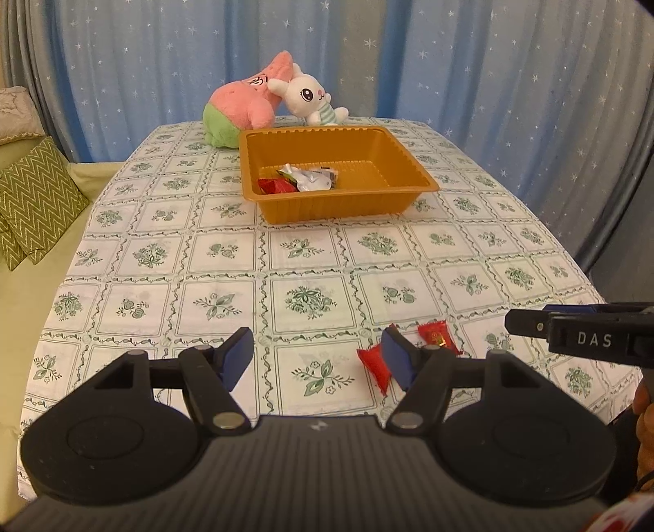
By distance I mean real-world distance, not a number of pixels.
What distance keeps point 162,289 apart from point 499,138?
1.05 meters

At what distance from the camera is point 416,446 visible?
0.05 m

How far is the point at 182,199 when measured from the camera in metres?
0.44

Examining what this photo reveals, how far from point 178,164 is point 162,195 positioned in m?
0.12

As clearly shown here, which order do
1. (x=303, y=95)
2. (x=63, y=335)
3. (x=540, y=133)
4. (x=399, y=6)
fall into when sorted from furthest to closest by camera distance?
(x=540, y=133) → (x=399, y=6) → (x=303, y=95) → (x=63, y=335)

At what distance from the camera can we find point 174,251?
0.36 metres

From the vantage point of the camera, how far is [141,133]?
37.52 inches

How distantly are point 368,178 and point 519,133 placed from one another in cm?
70.4

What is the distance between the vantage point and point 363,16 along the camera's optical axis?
0.61 meters

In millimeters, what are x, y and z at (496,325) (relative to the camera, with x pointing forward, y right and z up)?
(306, 207, -78)

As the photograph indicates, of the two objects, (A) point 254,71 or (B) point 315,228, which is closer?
(B) point 315,228

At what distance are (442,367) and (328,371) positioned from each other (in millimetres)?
198

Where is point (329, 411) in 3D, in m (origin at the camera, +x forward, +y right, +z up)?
(0.236, 0.009, -0.129)

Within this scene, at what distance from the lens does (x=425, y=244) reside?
402mm

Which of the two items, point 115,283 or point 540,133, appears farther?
point 540,133

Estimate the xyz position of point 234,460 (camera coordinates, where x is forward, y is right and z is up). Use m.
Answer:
(0.047, -0.016, -0.038)

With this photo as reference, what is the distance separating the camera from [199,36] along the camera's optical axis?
70.7cm

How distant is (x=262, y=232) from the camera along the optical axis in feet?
1.31

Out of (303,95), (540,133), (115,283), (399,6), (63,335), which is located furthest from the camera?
(540,133)

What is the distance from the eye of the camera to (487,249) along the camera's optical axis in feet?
1.33

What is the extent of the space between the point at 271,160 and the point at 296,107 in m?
0.15

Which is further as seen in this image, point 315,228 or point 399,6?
point 399,6

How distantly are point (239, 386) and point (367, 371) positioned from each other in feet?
0.39
